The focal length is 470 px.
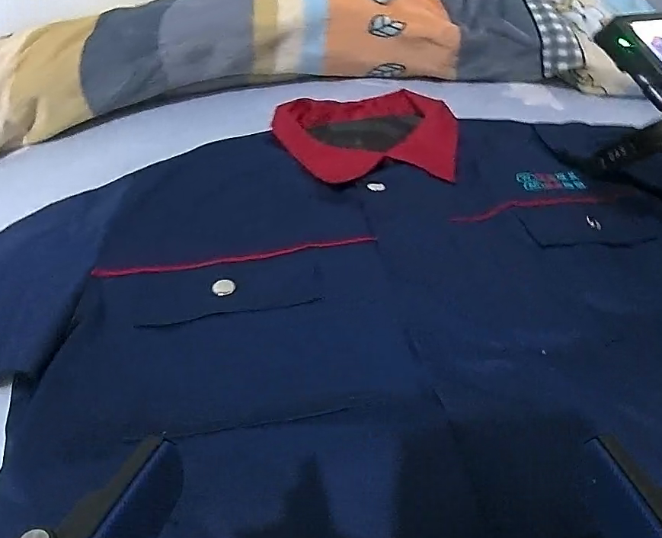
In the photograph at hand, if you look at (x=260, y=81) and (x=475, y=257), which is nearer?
(x=475, y=257)

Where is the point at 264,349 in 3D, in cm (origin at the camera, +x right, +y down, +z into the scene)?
(-3.7, 4.3, 25.2)

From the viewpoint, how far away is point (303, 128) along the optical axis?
1.470 feet

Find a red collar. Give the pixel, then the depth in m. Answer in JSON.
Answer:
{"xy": [366, 135], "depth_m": 0.437}

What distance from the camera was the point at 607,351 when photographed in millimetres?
234

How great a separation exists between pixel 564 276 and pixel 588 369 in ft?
0.249

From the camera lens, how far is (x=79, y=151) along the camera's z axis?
1.637 feet

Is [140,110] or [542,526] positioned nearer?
[542,526]

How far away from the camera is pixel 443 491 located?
0.186m

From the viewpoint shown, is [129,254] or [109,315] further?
[129,254]

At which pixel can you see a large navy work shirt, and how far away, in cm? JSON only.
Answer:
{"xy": [403, 300], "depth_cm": 27.2}

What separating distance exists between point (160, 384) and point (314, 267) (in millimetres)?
121

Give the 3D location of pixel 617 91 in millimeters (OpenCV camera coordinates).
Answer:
(408, -269, 557)

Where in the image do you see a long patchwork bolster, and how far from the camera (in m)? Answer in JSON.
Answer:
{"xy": [250, 40], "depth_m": 0.513}

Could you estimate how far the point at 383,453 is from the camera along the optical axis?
0.203 meters

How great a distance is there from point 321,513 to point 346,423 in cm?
4.7

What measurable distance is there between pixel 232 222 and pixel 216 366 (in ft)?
0.439

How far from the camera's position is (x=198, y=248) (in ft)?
1.065

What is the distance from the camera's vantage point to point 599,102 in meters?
0.548

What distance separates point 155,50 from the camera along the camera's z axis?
1.632 ft
